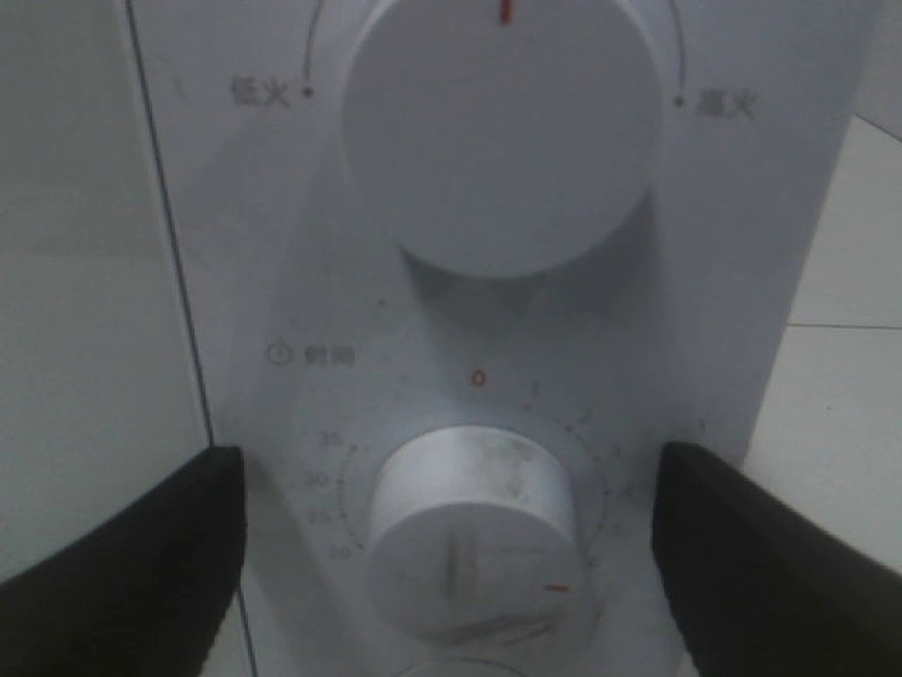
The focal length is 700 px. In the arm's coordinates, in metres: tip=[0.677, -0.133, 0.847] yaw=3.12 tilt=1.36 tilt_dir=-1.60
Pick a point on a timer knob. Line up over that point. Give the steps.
Timer knob: pixel (471, 521)
Going straight down, the gripper lands at: (452, 493)
Offset right in the image ~ 0.003 m
Offset up in the image ~ -0.008 m
Image right, in the arm's axes = (cos(yaw), sin(yaw)) = (cos(3.12), sin(3.12)) = (-1.000, 0.022)
Image up, in the arm's axes = (-sin(yaw), cos(yaw)) = (-0.022, -1.000)
Move = offset right * image right + offset up * image up = 0.003 * (-1.000, 0.022) + (-0.008) * (-0.022, -1.000) = (-0.003, 0.008) m
New position = tip + move = (0.677, -0.133) + (-0.003, 0.008) = (0.674, -0.125) m
Distance to move = sqrt((-0.003)**2 + 0.008**2) = 0.009 m
Lined up before moving (within 0.02 m)? 0.009 < 0.02, so yes
